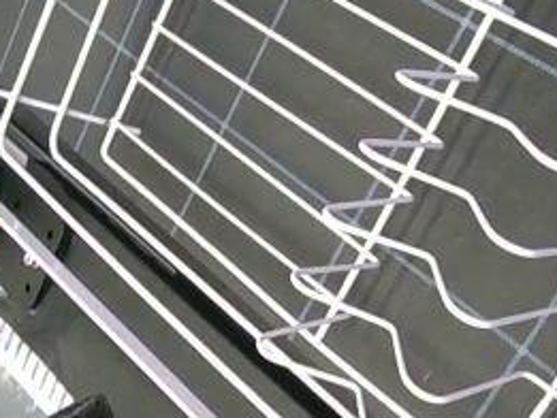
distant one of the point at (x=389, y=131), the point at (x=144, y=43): point at (x=144, y=43)
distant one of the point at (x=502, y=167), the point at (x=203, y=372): point at (x=203, y=372)
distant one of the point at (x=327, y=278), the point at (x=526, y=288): point at (x=327, y=278)
